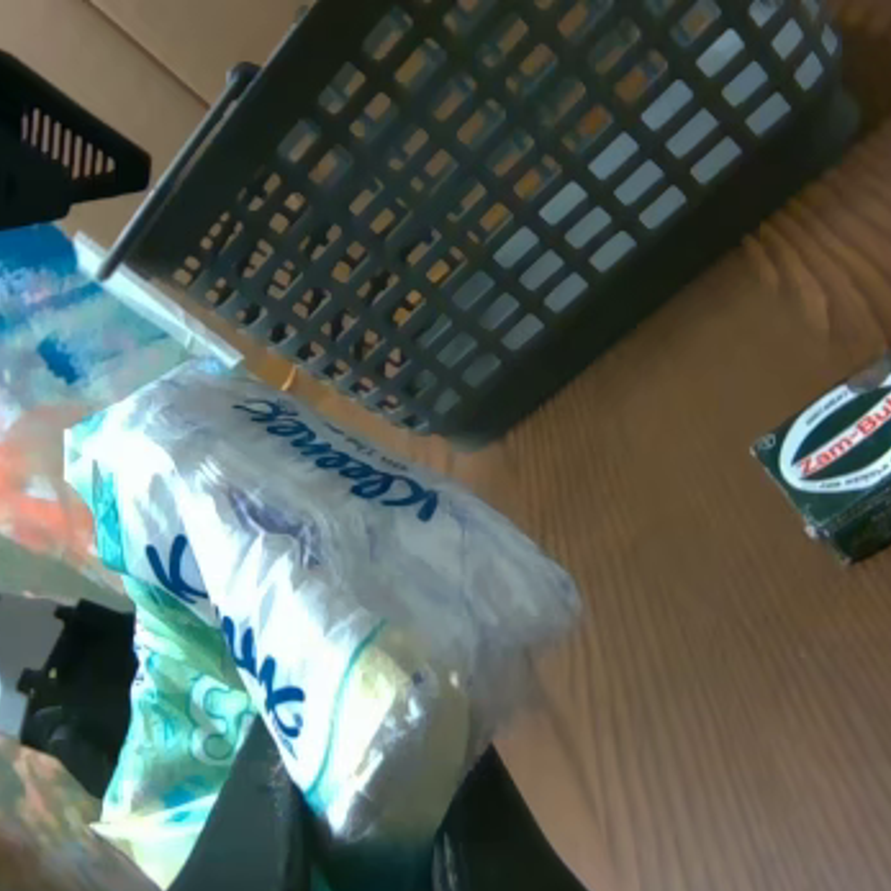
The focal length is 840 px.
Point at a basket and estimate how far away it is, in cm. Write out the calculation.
Pixel: (504, 178)
Edges: (142, 220), (758, 220)
Apparent span = 758 - 142 = 616 px
Physical span ≈ 35.8 cm
Distance from the camera = focal length * physical span / apparent span = 840 * 35.8 / 616 = 48.8 cm
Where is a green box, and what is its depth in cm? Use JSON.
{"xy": [879, 463], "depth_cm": 29.2}
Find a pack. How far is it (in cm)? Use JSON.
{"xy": [296, 604], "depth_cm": 6.7}
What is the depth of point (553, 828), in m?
0.340
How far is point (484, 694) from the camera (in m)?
0.063
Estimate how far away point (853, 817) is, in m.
0.251
